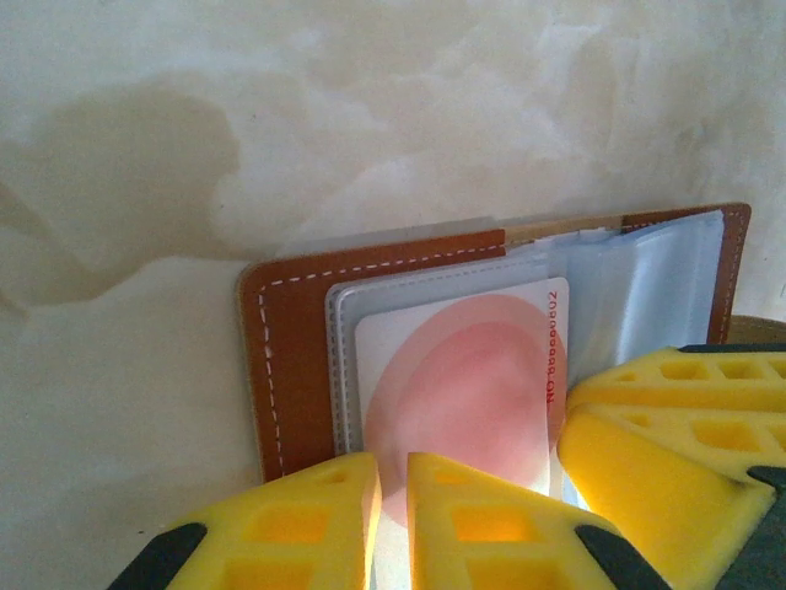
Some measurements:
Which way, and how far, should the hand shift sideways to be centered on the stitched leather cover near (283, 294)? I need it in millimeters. 18 millimeters left, roughly.
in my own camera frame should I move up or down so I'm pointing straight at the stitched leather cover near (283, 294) Up, in the camera frame.
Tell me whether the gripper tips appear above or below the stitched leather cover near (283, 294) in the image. In the image, the gripper tips are below the stitched leather cover near (283, 294).
